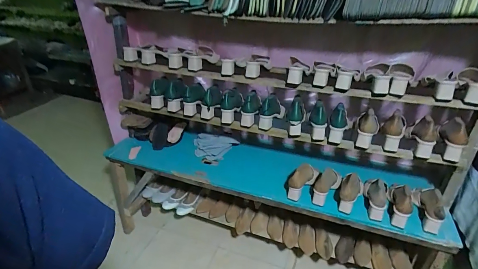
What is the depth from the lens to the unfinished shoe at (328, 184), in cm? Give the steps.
Opposite edges: (337, 172), (312, 203)
Physical size parallel to the image plane ~ 17.1 cm
Size in pixels = sqrt((337 - 312)**2 + (203 - 172)**2) = 40 px
Focal length ~ 280 px
Distance from the camera = focal length * physical size / size in pixels = 280 * 17.1 / 40 = 119.7 cm
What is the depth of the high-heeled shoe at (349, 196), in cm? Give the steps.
Opposite edges: (355, 173), (344, 213)
Physical size parallel to the image plane ~ 17.2 cm
Size in pixels = sqrt((355 - 344)**2 + (213 - 173)**2) = 41 px
Distance from the camera = focal length * physical size / size in pixels = 280 * 17.2 / 41 = 117.5 cm
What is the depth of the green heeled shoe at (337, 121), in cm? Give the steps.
Opposite edges: (340, 102), (336, 145)
Physical size parallel to the image plane ~ 17.0 cm
Size in pixels = sqrt((340 - 336)**2 + (145 - 102)**2) = 43 px
Distance from the camera = focal length * physical size / size in pixels = 280 * 17.0 / 43 = 110.7 cm
